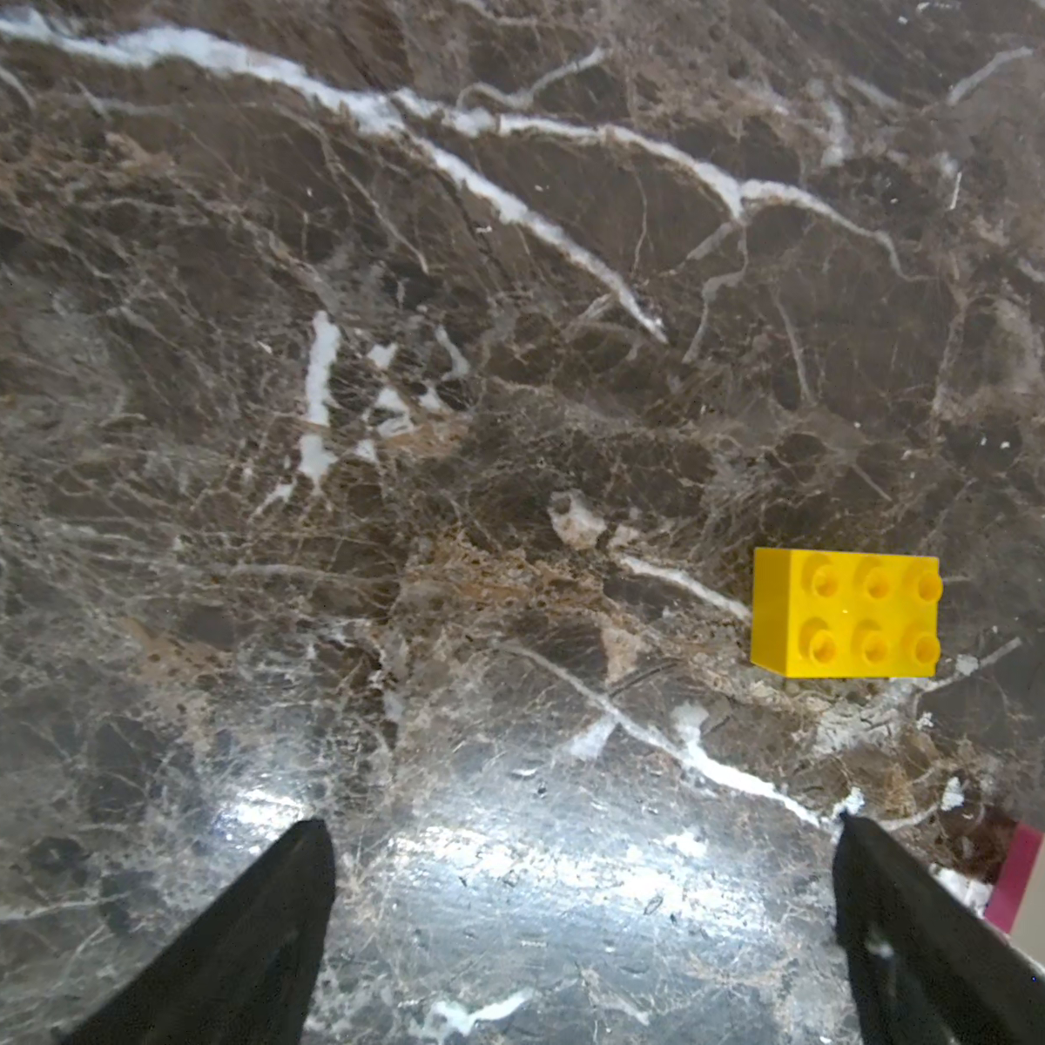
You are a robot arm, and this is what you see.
Operator: How long is the yellow brick, measured along its longest visible side? I need it in m. Number only.
Robot: 0.051
